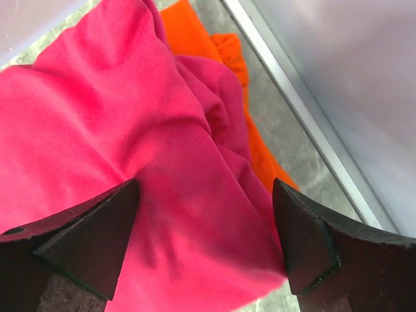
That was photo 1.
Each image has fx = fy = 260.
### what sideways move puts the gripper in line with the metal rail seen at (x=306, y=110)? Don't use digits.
right eight centimetres

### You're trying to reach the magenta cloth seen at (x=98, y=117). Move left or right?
left

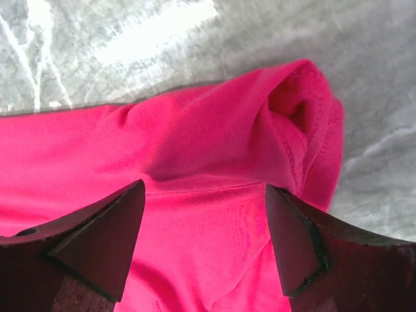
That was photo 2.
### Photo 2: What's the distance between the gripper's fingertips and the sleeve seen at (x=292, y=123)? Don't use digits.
six centimetres

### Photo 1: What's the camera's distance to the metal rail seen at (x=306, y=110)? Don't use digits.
twenty-one centimetres

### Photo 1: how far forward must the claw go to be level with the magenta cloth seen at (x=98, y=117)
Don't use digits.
two centimetres

